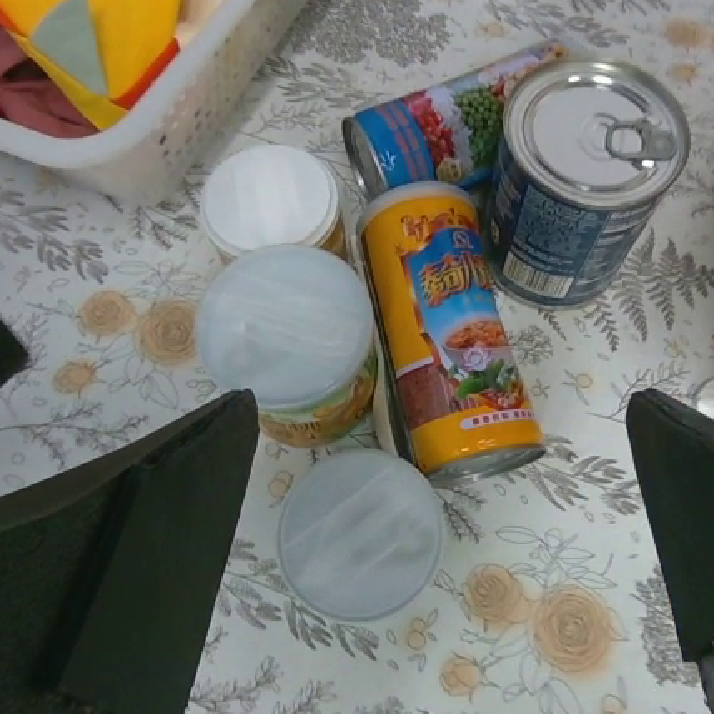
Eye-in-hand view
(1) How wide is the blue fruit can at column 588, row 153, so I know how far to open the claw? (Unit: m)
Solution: About 0.077 metres.
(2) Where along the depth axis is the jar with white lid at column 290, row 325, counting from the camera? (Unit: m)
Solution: 0.273 metres from the camera.
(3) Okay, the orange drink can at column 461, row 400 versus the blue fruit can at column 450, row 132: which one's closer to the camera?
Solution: That would be the orange drink can.
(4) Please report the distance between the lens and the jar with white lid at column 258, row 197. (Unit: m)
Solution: Roughly 0.311 metres.
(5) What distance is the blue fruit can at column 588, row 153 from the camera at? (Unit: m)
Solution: 0.292 metres, roughly.
